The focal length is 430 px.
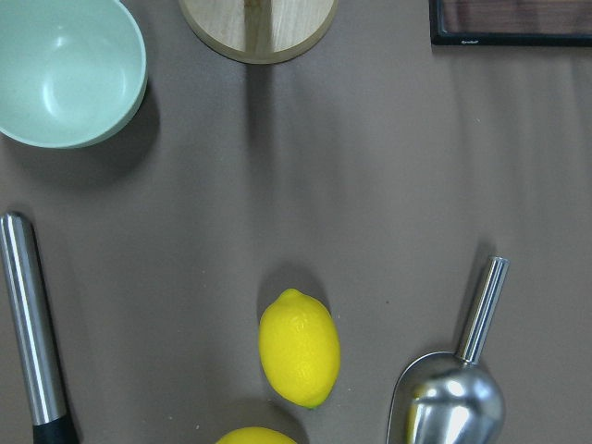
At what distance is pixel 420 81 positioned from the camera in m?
0.40

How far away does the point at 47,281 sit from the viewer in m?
0.37

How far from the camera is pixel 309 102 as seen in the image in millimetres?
393

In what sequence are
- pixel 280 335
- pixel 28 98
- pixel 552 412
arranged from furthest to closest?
pixel 552 412, pixel 28 98, pixel 280 335

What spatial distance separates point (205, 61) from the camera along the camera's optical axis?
0.39 m

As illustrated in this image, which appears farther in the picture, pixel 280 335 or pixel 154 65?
pixel 154 65

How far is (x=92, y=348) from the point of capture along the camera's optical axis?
0.36 meters

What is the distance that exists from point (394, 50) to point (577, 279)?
274 millimetres

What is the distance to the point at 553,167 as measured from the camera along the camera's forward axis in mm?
404

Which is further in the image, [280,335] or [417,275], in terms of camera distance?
[417,275]

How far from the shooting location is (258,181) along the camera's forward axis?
0.38 m

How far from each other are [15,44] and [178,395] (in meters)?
0.32

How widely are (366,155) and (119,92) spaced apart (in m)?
0.23

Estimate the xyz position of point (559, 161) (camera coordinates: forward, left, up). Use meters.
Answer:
(0.405, -0.248, 0.056)

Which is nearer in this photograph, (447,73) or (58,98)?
(58,98)

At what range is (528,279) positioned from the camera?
0.39 m

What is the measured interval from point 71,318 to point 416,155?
337 millimetres

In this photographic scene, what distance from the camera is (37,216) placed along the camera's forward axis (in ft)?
1.21

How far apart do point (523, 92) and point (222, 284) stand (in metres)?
0.34

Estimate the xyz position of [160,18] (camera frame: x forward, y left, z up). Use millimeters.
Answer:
(390, 125, 184)

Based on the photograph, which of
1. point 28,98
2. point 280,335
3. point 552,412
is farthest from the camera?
point 552,412

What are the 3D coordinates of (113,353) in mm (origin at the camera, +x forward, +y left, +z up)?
(365, 157, -114)

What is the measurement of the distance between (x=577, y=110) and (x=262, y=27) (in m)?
0.31
